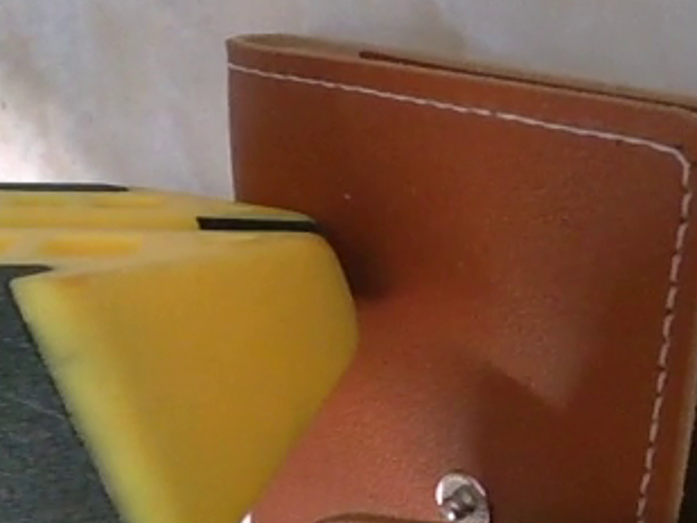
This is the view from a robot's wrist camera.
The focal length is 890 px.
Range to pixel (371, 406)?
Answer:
approximately 4.7 in
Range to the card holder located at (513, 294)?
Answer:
approximately 3.8 in
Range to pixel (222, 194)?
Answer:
approximately 6.3 in
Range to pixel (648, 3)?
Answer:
approximately 3.6 in
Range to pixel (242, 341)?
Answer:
approximately 3.7 in
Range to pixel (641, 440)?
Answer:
approximately 3.5 in
